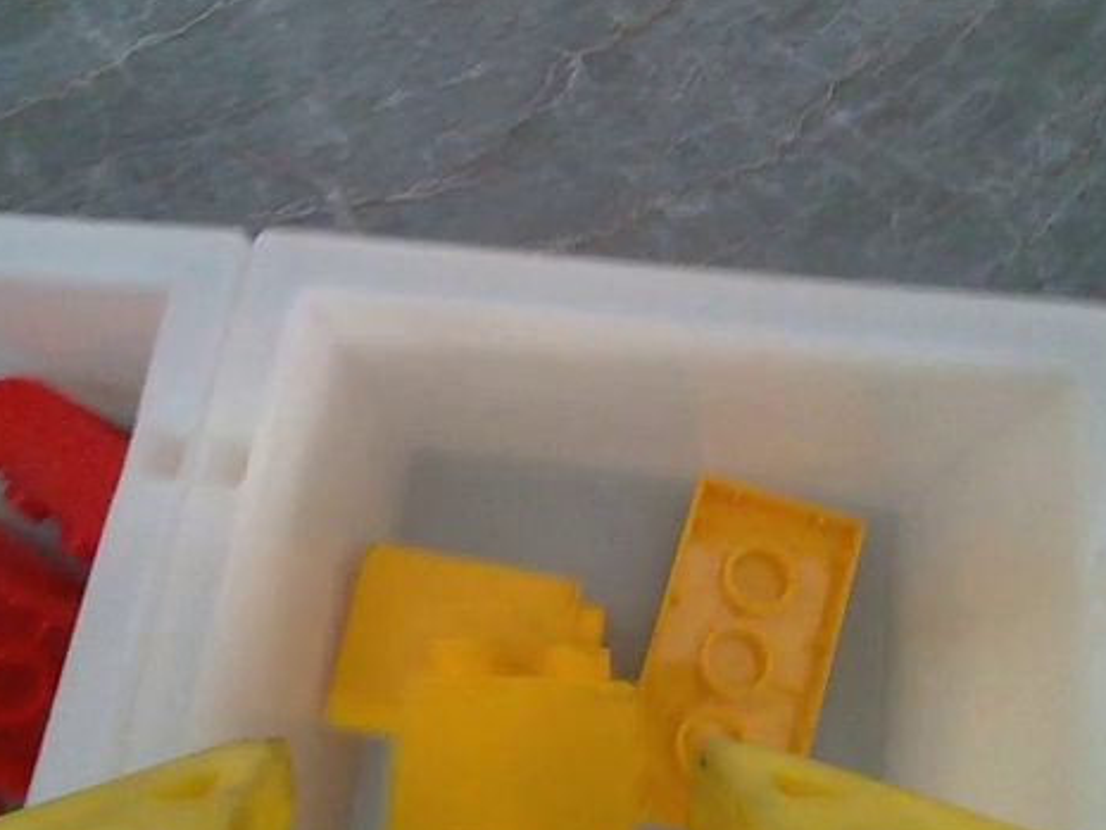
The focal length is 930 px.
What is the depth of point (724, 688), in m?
0.167
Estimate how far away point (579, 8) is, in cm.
23.7
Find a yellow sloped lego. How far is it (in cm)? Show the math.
Pixel: (752, 610)
Opposite edges: (653, 641), (825, 690)
Span in the image = √((825 - 653)² + (690 - 641)²) = 179 px
True span ≈ 3.1 cm
Distance from the camera = focal length × true span / span in the image = 930 × 3.1 / 179 = 16.1 cm
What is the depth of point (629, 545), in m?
0.185
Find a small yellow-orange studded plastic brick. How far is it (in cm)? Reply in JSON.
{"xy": [514, 800], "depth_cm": 11.5}
